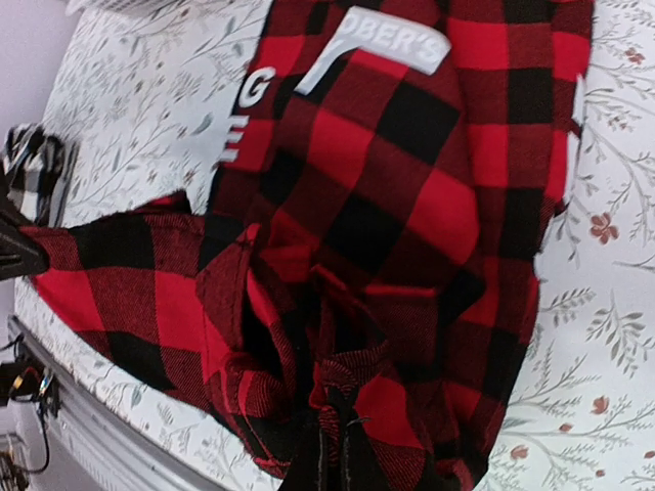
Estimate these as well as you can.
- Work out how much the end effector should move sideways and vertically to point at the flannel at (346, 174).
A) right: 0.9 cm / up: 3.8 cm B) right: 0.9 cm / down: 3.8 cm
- A
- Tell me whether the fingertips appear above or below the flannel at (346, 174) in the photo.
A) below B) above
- A
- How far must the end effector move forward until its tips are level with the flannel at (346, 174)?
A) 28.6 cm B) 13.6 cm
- B
